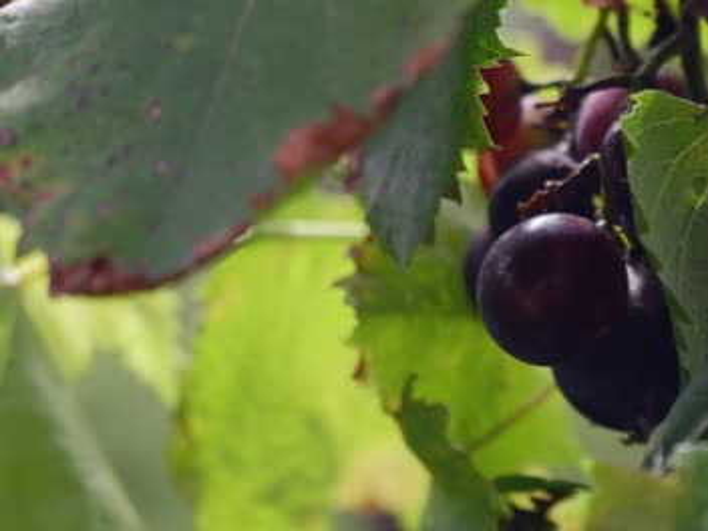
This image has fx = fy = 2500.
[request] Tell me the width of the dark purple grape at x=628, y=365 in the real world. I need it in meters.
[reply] 0.016
